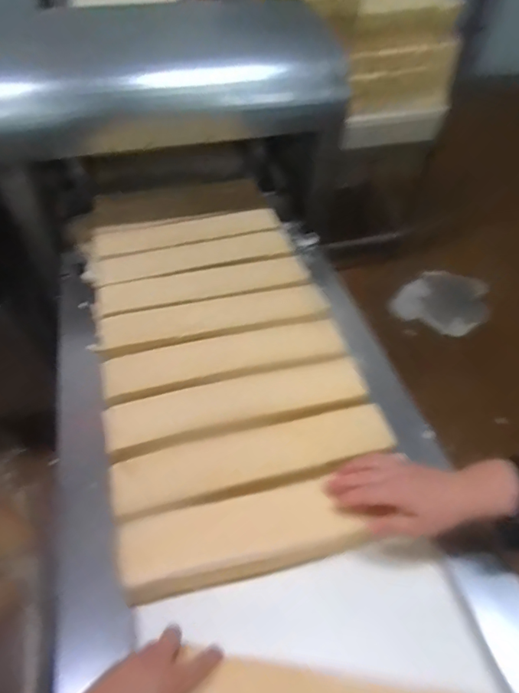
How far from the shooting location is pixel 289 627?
0.878 metres

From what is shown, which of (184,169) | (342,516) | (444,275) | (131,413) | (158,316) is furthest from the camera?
(444,275)

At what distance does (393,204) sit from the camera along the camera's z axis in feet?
7.838

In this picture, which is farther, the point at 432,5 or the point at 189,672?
the point at 432,5

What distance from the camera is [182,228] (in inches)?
40.80

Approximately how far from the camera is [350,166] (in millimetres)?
2206

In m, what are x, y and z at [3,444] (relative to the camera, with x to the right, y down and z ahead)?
(-0.861, 0.328, 1.645)

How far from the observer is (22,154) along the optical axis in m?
0.885

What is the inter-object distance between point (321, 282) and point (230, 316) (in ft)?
0.783

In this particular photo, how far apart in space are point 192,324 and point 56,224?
723 millimetres

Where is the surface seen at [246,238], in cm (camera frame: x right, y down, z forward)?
(-2.6, -22.4, 101.3)

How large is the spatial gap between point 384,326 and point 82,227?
1.526m

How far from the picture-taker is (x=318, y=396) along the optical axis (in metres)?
0.716

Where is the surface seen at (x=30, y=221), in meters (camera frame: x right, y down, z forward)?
(-0.609, -0.333, 1.299)

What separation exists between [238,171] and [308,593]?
0.946 m

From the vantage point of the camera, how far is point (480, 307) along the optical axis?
6.924 feet

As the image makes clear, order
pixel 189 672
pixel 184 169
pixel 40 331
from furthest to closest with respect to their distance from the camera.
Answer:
pixel 40 331, pixel 184 169, pixel 189 672

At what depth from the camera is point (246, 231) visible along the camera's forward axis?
1.034 meters

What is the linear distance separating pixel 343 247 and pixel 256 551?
1896mm

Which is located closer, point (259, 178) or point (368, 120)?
point (259, 178)

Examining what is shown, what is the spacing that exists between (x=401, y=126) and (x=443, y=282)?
0.690m

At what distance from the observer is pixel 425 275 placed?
2277 mm

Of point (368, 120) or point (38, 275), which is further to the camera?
point (368, 120)
